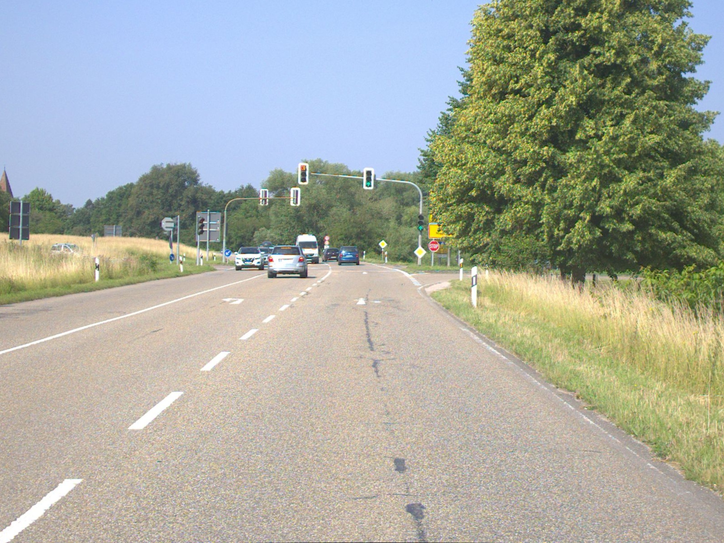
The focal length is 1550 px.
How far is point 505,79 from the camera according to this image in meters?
52.6

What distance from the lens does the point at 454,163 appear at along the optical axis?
5760 cm

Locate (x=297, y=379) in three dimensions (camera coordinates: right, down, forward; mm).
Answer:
(-729, 1204, 17447)

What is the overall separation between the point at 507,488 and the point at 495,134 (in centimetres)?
4324

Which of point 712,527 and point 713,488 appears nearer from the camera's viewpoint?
point 712,527

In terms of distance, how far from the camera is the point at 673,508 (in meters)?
9.09

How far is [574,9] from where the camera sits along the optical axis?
51.4m

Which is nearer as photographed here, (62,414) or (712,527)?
(712,527)

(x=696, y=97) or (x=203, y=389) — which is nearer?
(x=203, y=389)

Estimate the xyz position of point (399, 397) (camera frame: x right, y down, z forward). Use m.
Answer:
(0.38, 1.25, 15.47)

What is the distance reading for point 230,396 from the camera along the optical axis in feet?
50.6

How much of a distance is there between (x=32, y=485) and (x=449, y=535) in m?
2.89

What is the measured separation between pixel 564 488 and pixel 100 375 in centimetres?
893

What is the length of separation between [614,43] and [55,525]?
44875 mm

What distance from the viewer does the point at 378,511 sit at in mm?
8859

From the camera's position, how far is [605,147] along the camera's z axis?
49029 millimetres

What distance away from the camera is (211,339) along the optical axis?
79.4ft

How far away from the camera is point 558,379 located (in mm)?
17553

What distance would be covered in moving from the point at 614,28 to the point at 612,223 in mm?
7190

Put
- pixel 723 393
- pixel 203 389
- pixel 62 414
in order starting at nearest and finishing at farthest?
pixel 62 414, pixel 203 389, pixel 723 393

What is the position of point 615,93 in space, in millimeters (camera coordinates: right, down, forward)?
(8375, -5844, 51270)

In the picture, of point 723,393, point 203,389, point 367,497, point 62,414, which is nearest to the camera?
point 367,497

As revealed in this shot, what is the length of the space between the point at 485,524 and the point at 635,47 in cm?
4420
